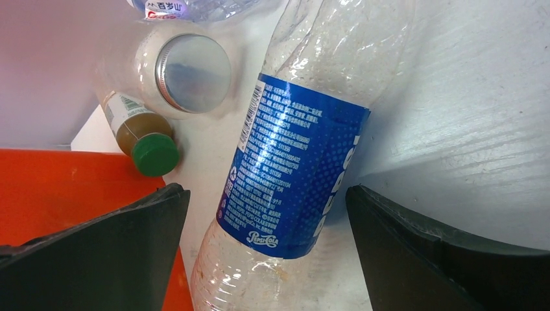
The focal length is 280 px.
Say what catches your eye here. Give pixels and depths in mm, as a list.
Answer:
- bin (65, 194): 242 mm
- blue-labelled bottle (298, 181): 118 mm
- silver-capped bottle (194, 72): 187 mm
- green-capped bottle (152, 152): 253 mm

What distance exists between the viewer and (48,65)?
0.376 metres

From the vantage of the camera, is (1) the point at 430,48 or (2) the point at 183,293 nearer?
(1) the point at 430,48

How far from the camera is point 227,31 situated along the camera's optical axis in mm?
222

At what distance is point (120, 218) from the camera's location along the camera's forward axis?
92mm

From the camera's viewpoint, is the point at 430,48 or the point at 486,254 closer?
the point at 486,254

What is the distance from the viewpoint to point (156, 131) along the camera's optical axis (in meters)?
0.265

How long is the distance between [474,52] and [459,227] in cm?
7.3

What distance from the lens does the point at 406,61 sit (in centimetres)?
13.2

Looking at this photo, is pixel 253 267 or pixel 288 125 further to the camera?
pixel 253 267

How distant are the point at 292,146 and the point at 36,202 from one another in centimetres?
23.3

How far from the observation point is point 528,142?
10.2cm

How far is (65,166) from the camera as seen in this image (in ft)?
0.833

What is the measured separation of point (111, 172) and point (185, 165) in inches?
2.91

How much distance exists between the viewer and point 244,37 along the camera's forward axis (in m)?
0.212

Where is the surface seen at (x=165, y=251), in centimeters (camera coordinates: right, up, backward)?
(-4.5, -4.0, -11.7)

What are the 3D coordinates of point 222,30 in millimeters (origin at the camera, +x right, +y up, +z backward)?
(-40, 99, -222)

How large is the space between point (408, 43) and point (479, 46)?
1.14 inches
